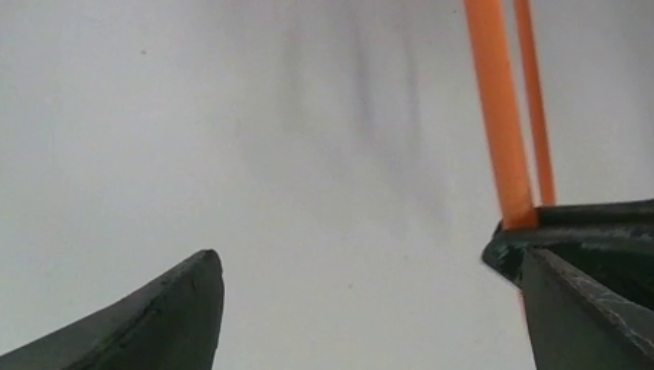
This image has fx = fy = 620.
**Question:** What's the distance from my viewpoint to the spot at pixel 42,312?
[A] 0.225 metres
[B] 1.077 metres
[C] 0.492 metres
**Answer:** [A]

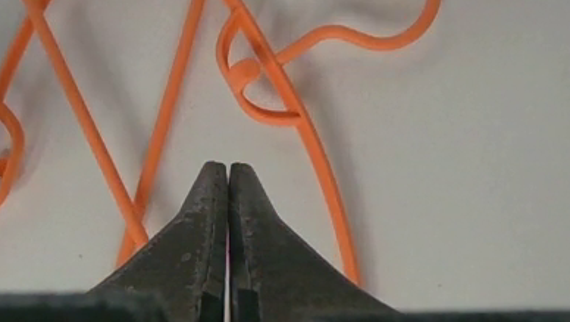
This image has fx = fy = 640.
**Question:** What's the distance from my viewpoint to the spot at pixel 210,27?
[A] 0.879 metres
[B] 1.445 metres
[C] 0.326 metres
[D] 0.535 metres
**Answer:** [C]

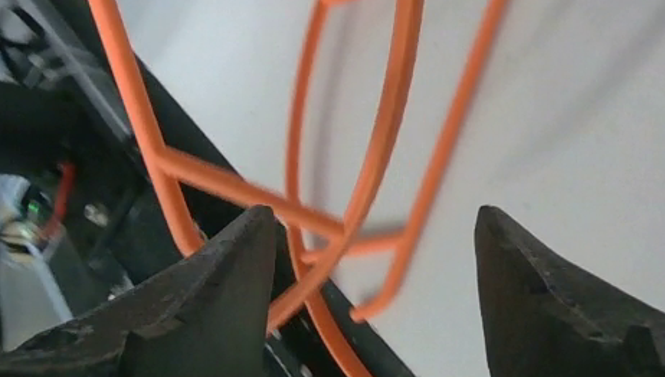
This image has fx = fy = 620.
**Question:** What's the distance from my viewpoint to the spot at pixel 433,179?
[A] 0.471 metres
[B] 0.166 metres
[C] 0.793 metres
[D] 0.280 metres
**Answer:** [D]

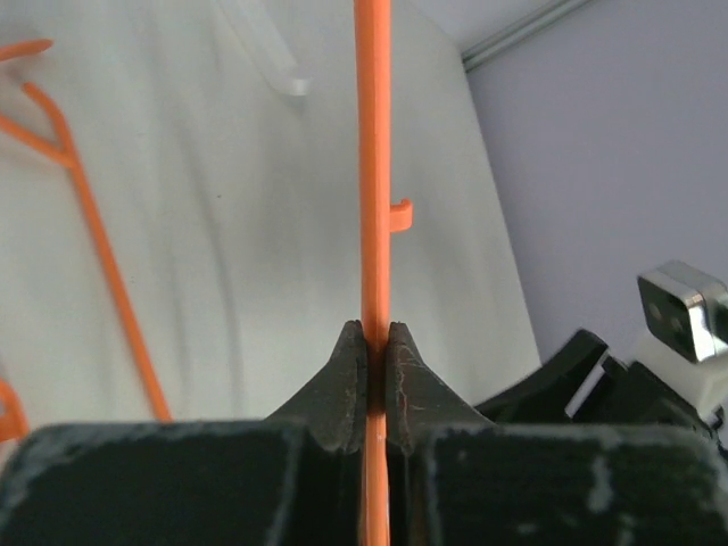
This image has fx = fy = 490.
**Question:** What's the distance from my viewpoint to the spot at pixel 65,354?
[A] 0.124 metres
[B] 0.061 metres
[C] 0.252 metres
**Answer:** [C]

